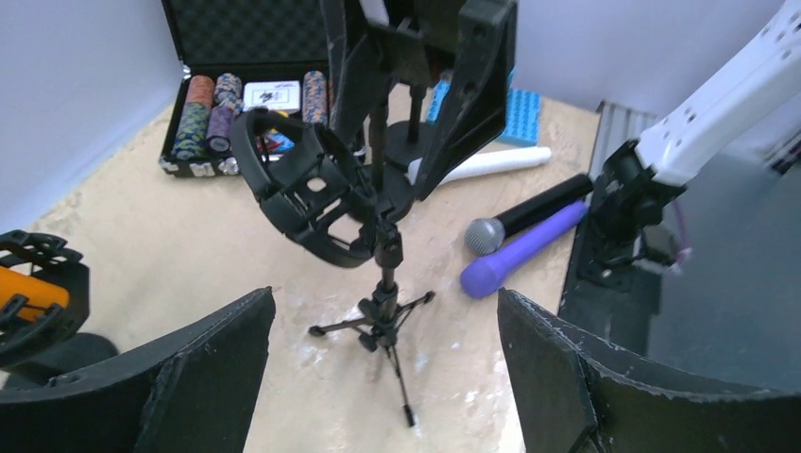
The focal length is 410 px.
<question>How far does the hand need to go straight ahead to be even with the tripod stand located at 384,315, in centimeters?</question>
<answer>Around 11.4 centimeters</answer>
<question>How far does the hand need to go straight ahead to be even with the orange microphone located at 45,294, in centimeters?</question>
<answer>Around 9.5 centimeters</answer>
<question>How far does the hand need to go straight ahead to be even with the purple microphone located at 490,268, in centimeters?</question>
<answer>Around 21.9 centimeters</answer>
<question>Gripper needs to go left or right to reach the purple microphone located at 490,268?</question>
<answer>Right</answer>
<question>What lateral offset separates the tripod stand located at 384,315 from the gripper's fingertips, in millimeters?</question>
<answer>12 millimeters to the left</answer>
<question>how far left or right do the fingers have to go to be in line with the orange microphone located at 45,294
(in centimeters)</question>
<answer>28.0 centimeters to the left</answer>
